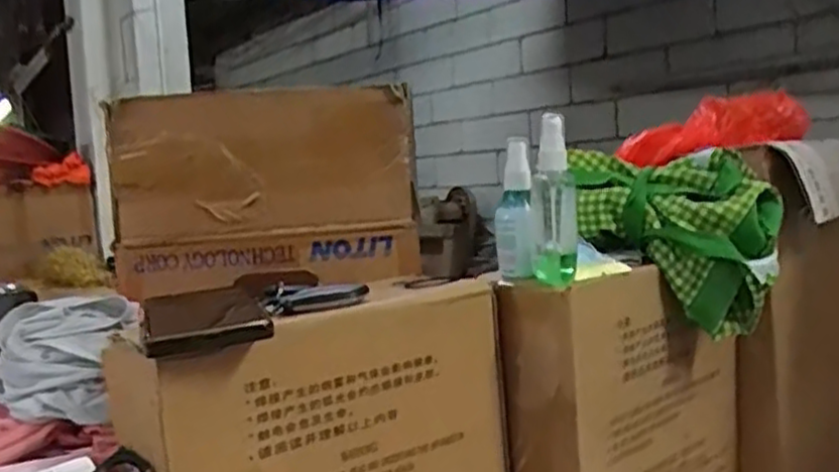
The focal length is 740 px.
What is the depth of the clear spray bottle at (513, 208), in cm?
63.1
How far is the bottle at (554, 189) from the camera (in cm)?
60.6
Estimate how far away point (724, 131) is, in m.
0.788
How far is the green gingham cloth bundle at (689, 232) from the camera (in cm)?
68.2
